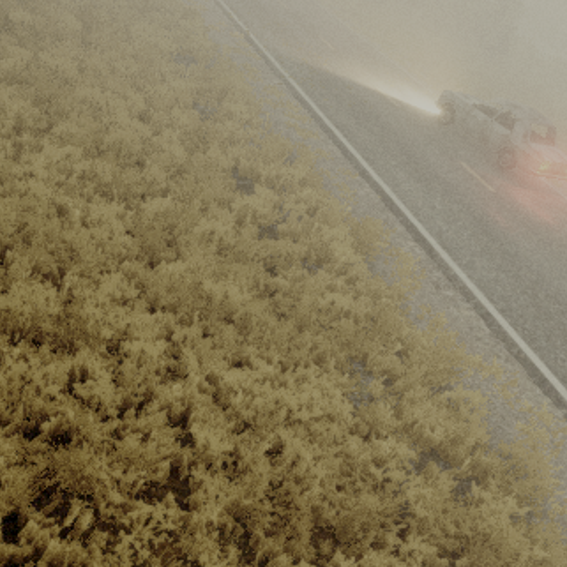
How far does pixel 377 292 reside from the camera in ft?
30.0

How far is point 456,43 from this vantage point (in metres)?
34.3

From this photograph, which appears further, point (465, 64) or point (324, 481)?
point (465, 64)

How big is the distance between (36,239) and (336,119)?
10.7 meters

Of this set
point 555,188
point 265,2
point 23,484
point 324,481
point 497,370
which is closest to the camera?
point 23,484

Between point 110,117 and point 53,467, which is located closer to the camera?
point 53,467

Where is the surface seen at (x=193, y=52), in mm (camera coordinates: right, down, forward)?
(-2581, -6300, 15769)

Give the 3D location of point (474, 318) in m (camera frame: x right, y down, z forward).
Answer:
(3.09, 0.64, 10.23)

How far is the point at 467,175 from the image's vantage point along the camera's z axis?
15727mm

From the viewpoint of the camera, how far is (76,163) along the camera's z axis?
8.78m

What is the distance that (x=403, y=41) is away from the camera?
2958 centimetres

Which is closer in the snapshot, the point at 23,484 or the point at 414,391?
the point at 23,484

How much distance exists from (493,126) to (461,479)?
13026mm

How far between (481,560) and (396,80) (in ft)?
63.0

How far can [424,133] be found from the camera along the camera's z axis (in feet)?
57.5

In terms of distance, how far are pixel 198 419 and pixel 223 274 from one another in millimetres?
2682

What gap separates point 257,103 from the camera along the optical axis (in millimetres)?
14545

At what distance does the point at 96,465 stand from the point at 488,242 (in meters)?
10.1

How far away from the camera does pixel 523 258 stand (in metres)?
12.6

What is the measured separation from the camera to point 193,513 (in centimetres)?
497

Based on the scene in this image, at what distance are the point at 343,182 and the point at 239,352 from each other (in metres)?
6.70

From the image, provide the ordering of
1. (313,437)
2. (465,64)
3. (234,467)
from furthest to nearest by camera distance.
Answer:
(465,64)
(313,437)
(234,467)
